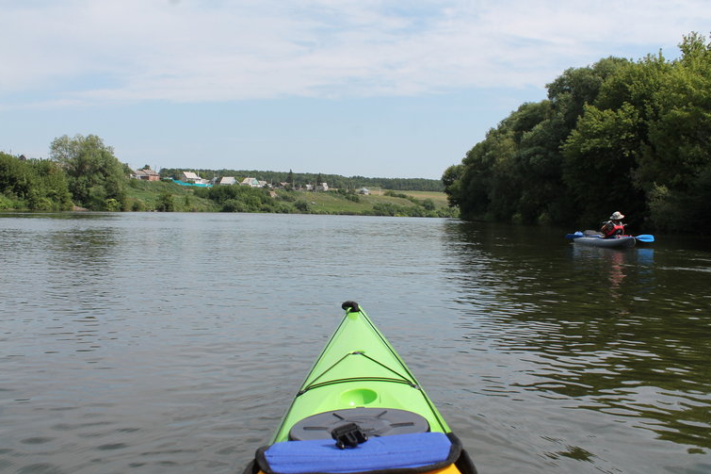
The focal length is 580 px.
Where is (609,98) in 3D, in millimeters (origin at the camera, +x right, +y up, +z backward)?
(20386, 11097, -46860)

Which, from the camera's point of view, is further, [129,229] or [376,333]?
[129,229]

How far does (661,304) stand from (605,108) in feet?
127

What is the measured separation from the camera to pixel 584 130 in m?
45.3

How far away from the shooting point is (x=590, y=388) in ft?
23.9

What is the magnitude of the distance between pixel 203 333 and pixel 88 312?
10.3 ft

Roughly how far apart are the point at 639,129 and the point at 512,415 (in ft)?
147

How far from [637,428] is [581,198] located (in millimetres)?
49797

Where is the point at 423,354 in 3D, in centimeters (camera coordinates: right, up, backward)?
(102, -177, -876)

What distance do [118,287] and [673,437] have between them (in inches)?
500

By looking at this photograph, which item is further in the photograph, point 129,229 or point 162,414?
point 129,229

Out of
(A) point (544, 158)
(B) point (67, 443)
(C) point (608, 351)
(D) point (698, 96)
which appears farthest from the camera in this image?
(A) point (544, 158)

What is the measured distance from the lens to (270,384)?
7.21 meters

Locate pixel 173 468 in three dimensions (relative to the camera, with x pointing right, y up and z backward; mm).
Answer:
(-1564, -1994, -4988)

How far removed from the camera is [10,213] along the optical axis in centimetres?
6701

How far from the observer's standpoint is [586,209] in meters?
50.8

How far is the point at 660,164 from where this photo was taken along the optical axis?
40754mm

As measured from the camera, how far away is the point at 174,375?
24.8ft

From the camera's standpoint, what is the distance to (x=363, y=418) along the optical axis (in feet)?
13.8

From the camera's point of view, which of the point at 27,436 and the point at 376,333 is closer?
the point at 27,436

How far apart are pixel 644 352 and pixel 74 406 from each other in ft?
26.2

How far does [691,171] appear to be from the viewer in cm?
3852

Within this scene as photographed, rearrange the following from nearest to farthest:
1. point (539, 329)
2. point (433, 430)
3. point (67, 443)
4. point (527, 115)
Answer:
point (433, 430) → point (67, 443) → point (539, 329) → point (527, 115)
